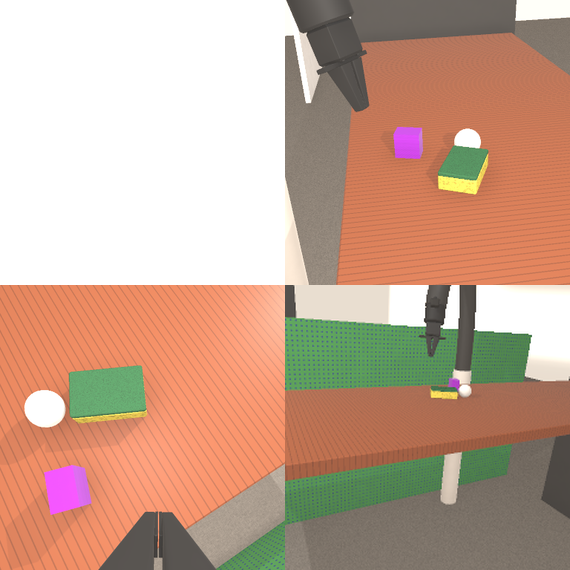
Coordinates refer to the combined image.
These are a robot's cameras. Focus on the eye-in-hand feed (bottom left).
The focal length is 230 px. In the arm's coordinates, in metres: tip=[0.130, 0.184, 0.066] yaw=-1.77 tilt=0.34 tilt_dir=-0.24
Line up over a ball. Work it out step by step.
Ball: pixel (44, 408)
Where the gripper would land: (157, 505)
Offset right in the image ≈ -0.122 m
Offset up in the image ≈ 0.099 m
Image right, in the arm's axes = (cos(yaw), sin(yaw)) = (cos(-1.77), sin(-1.77)) = (-0.198, -0.980)
Image up, in the arm's axes = (-sin(yaw), cos(yaw)) = (0.980, -0.198)
Move = offset right × image right + offset up × image up = -0.122 × (-0.198, -0.980) + 0.099 × (0.980, -0.198) = (0.121, 0.100) m
Goal = tip + move = (0.130, 0.184) + (0.121, 0.100) = (0.251, 0.284) m
Length of the move = √(0.121² + 0.100²) = 0.157 m
Lined up before the move (within 0.02 m)? 0.157 ≥ 0.02, so no
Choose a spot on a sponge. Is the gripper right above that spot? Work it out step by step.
Sponge: pixel (107, 394)
Where the gripper would land: (157, 505)
Offset right in the image ≈ -0.059 m
Offset up in the image ≈ 0.121 m
Image right, in the arm's axes = (cos(yaw), sin(yaw)) = (cos(-1.77), sin(-1.77)) = (-0.198, -0.980)
Image up, in the arm's axes = (-sin(yaw), cos(yaw)) = (0.980, -0.198)
Move = offset right × image right + offset up × image up = -0.059 × (-0.198, -0.980) + 0.121 × (0.980, -0.198) = (0.130, 0.034) m
Goal = tip + move = (0.130, 0.184) + (0.130, 0.034) = (0.260, 0.218) m
Length of the move = √(0.130² + 0.034²) = 0.134 m
Lined up (within 0.02 m)? 0.134 ≥ 0.02, so no
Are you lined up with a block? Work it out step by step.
Block: pixel (67, 488)
Where the gripper would land: (157, 505)
Offset right in the image ≈ -0.088 m
Offset up in the image ≈ 0.017 m
Image right, in the arm's axes = (cos(yaw), sin(yaw)) = (cos(-1.77), sin(-1.77)) = (-0.198, -0.980)
Image up, in the arm's axes = (-sin(yaw), cos(yaw)) = (0.980, -0.198)
Move = offset right × image right + offset up × image up = -0.088 × (-0.198, -0.980) + 0.017 × (0.980, -0.198) = (0.034, 0.083) m
Goal = tip + move = (0.130, 0.184) + (0.034, 0.083) = (0.164, 0.267) m
Length of the move = √(0.034² + 0.083²) = 0.090 m
Lined up (within 0.02 m)? 0.090 ≥ 0.02, so no
